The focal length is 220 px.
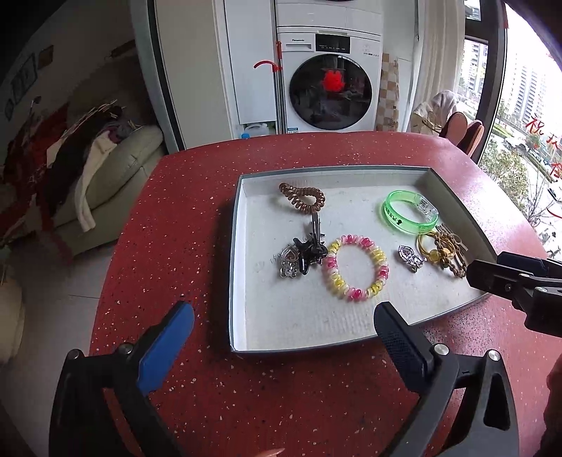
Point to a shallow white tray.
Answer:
[242,267]

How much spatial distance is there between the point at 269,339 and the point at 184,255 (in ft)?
0.46

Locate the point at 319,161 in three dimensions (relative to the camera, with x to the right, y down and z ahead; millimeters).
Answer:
(60, -133, 346)

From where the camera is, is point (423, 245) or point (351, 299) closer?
point (351, 299)

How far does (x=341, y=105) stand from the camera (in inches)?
42.20

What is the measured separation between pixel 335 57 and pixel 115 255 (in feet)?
4.24

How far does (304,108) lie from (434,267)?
1.20m

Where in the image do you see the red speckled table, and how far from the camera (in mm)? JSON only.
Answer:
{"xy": [175, 246], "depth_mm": 244}

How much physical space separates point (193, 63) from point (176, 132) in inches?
14.47

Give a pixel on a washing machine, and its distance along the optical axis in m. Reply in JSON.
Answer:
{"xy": [328, 77], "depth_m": 0.937}

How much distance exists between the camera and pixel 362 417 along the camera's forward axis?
4.70 inches

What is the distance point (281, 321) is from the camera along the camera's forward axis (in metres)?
0.18

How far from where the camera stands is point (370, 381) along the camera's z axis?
139mm

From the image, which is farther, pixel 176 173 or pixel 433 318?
pixel 176 173

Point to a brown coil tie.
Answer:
[303, 198]

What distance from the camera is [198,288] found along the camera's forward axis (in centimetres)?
20.6

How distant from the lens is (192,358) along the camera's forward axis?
0.16 m

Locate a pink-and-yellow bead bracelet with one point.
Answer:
(356, 268)

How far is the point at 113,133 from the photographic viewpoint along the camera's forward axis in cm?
69.6

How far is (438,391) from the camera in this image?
0.137ft

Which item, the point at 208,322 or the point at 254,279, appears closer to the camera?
the point at 208,322

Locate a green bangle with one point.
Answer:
(409, 212)

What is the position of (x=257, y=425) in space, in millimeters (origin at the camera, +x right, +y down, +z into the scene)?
(-20, 143, 122)
